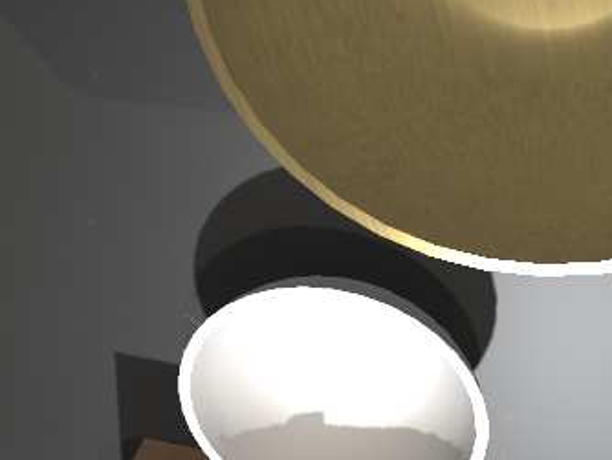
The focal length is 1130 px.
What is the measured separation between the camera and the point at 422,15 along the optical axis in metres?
0.25

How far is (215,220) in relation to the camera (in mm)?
297

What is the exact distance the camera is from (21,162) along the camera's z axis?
0.30 metres

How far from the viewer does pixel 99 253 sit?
313 millimetres

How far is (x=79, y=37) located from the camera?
0.905 ft

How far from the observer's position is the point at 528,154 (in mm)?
248

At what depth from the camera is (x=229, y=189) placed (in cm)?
29.0

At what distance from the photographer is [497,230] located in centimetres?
24.3
